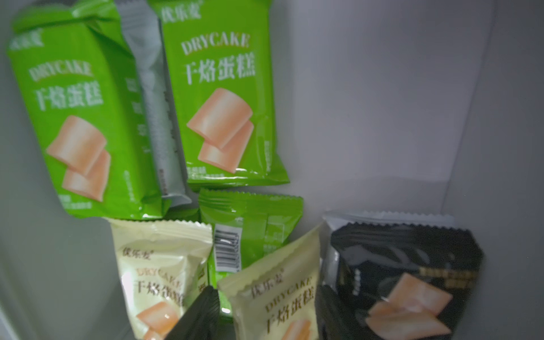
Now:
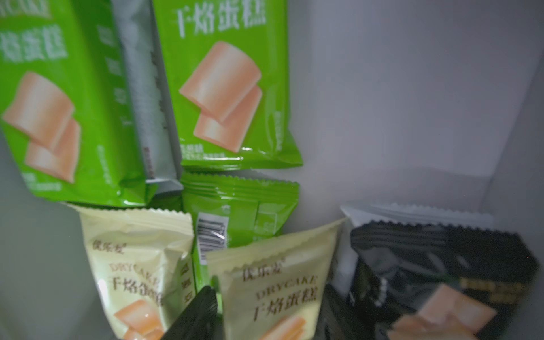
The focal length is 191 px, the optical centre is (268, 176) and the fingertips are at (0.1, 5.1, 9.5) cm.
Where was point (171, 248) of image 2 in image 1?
[193, 254]
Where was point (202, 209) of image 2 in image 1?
[218, 221]
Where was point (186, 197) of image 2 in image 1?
[204, 211]
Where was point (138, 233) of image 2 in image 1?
[164, 241]
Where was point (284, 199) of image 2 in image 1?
[290, 212]
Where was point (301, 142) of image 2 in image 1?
[288, 163]
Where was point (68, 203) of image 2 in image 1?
[100, 217]
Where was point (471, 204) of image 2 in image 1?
[433, 206]
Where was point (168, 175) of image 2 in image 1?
[178, 191]
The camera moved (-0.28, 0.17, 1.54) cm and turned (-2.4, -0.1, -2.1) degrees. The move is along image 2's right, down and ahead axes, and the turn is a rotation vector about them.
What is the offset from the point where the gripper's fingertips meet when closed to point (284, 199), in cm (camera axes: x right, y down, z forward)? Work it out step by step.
Same point in image 1: (290, 212)
Lens distortion: small
Corrected for the turn = (290, 212) rotated by (2.4, 0.1, 2.1) degrees = (289, 205)
Disparity in y = 205 - 199 = 6 px, too small to triangulate
Estimated depth ≈ 8.1 cm
Right of the camera = (x - centre x) × depth / focal length = (284 - 268) × 8.1 / 191 = 0.7 cm
Down from the camera = (y - centre y) × depth / focal length = (199 - 176) × 8.1 / 191 = 1.0 cm
Offset = (right, down, depth) - fingertips = (0.7, 1.0, 8.1) - (0.1, 5.1, 9.5) = (0.6, -4.1, -1.4) cm
Between the fingers? no
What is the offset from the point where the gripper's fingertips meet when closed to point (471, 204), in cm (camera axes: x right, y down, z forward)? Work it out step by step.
Same point in image 1: (433, 206)
Lens distortion: small
Corrected for the turn = (433, 206) rotated by (2.4, 0.1, 2.1) degrees = (431, 204)
Disparity in x = 431 - 471 = -40 px
Pixels from centre = 431 - 268 = 163 px
Depth = (focal length × move right - pixels from centre × move ahead) / disparity = (191 × (-0.28) - 163 × 1.54) / (-40) = (-53.48 - 251.02) / (-40) = -304.5 / (-40) = 7.6 cm
Right of the camera = (x - centre x) × depth / focal length = (471 - 268) × 7.6 / 191 = 8.1 cm
Down from the camera = (y - centre y) × depth / focal length = (204 - 176) × 7.6 / 191 = 1.1 cm
Offset = (right, down, depth) - fingertips = (8.1, 1.1, 7.6) - (0.1, 5.1, 9.5) = (8.0, -4.0, -1.9) cm
Between the fingers? no
